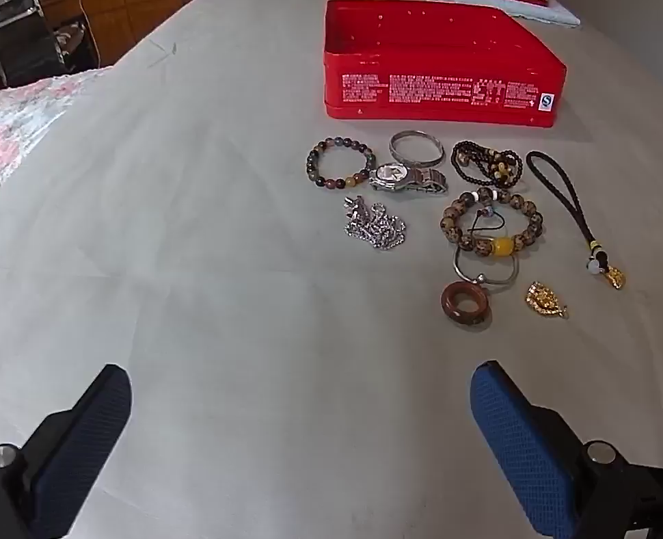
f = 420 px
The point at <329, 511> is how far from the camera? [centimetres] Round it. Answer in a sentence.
The distance from the camera to the point at <329, 511> is 17 cm.
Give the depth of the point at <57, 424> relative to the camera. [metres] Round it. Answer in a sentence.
The distance from the camera to the point at <57, 424> is 0.07 m.
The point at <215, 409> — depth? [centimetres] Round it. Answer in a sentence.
From where the picture was taken, the point at <215, 409> is about 21 cm away.
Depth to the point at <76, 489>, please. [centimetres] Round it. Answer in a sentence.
The distance between the lens and the point at <76, 489> is 7 cm.
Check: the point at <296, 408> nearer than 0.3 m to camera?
yes
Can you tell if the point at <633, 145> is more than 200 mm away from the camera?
yes
